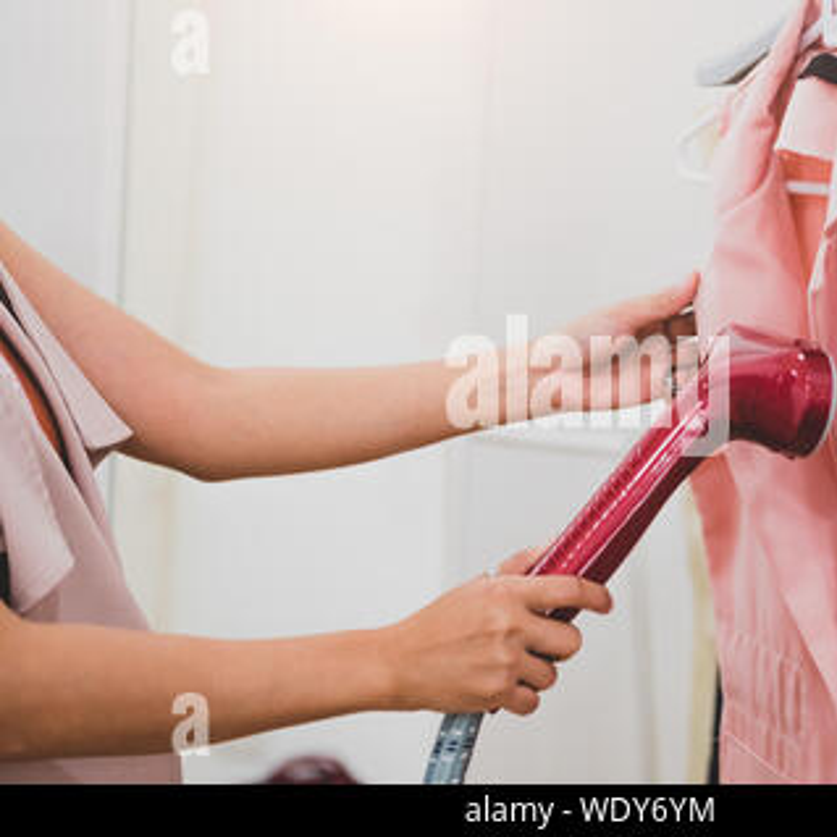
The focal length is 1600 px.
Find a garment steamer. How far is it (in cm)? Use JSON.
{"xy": [667, 455], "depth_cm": 98.5}
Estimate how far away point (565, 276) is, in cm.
134.1
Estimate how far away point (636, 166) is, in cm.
133.1
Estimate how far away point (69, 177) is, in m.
1.234
